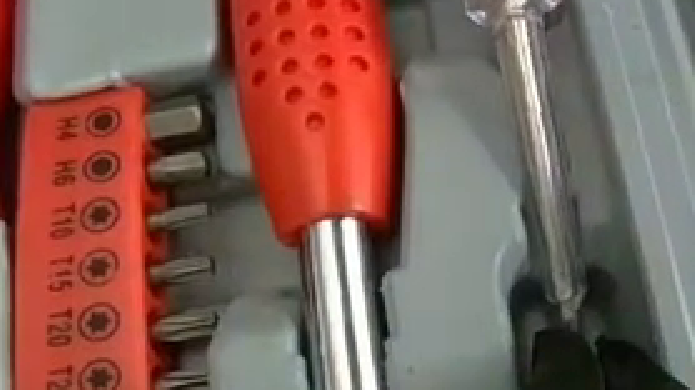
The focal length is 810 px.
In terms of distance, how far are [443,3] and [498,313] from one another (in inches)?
1.95

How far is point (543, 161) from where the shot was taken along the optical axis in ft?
0.331

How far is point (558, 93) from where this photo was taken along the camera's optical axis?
0.105m

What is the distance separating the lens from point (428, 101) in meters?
0.110

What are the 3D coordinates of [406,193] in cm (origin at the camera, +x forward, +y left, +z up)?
(10.5, -0.8, 0.0)

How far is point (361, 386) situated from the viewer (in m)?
0.095

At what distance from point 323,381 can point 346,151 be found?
29mm

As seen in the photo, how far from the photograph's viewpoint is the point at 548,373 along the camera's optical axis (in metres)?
0.088

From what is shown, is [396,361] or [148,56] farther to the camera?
[148,56]

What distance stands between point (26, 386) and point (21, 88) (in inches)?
1.69

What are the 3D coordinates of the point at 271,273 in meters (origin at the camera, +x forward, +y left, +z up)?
(0.114, 0.010, -0.011)

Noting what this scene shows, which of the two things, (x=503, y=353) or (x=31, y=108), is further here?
(x=31, y=108)

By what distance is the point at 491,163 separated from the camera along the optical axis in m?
0.104

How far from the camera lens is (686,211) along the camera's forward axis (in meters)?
0.092

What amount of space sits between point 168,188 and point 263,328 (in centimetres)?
2.8

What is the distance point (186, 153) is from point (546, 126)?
50mm

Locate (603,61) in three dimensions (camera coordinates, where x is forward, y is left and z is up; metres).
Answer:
(0.100, -0.032, 0.017)

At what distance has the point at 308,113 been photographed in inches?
4.25

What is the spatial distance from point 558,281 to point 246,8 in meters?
0.057

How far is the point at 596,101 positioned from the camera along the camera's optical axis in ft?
0.331
